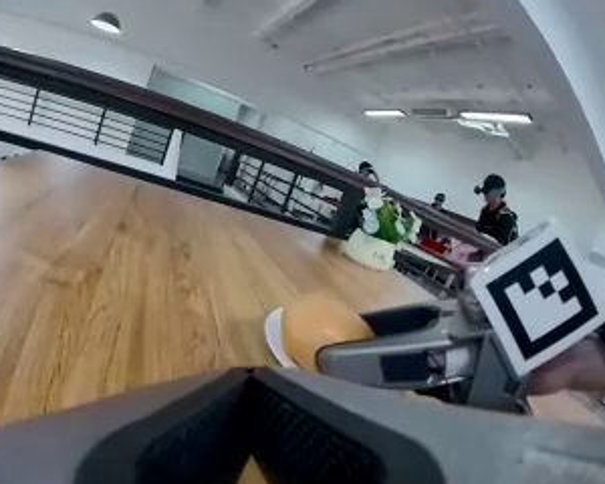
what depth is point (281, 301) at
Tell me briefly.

About 39.0 cm.

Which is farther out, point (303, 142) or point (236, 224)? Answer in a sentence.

Point (303, 142) is more distant.

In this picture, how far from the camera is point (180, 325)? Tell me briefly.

Roughly 25.1 cm from the viewpoint.

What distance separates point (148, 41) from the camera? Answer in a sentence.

It's roughly 378.5 cm from the lens.

